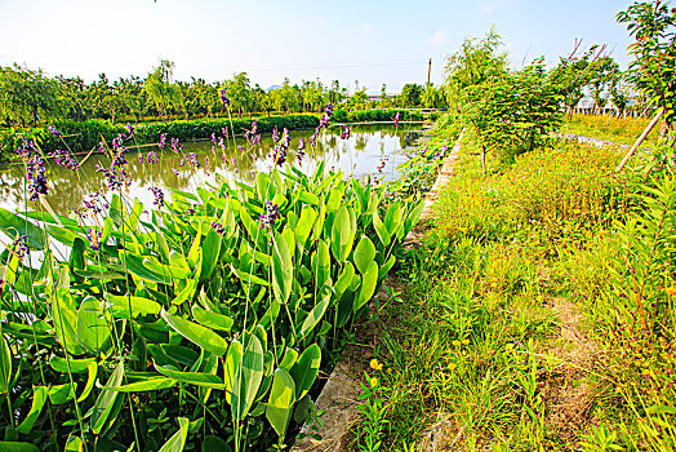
Query: Find the true width of the purple flower spike near <36, 178>. No need to be exact.
Result: 7 centimetres
Query: What length does the broad green leaf near <247, 377> have? No need to be exact.
Result: 26 centimetres
Query: What's the camera depth reading for the purple flower spike near <36, 178>? No need to be exact.
Result: 142 centimetres
